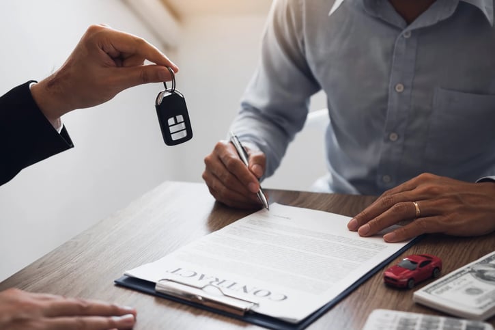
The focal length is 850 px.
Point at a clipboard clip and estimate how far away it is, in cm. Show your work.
Position in the image: (205, 296)
Endpoints: (156, 283), (259, 304)
Apparent span = sqrt((259 - 156)**2 + (304 - 283)**2) = 105 px
Physical span ~ 11.5 cm
Distance = focal length * physical span / apparent span = 850 * 11.5 / 105 = 93.1 cm
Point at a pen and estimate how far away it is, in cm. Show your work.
Position in the image: (246, 163)
Endpoints: (231, 132), (268, 209)
Apparent span = sqrt((268 - 231)**2 + (209 - 132)**2) = 85 px
Physical span ~ 12.8 cm
Distance = focal length * physical span / apparent span = 850 * 12.8 / 85 = 128.0 cm
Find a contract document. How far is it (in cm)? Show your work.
Position in the image: (274, 261)
Endpoints: (125, 273), (407, 242)
Apparent span = sqrt((407 - 125)**2 + (273 - 242)**2) = 284 px
Physical span ~ 33.8 cm
Distance = focal length * physical span / apparent span = 850 * 33.8 / 284 = 101.2 cm
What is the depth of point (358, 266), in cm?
99.2
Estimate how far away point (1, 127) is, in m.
1.119
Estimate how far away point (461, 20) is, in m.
1.292
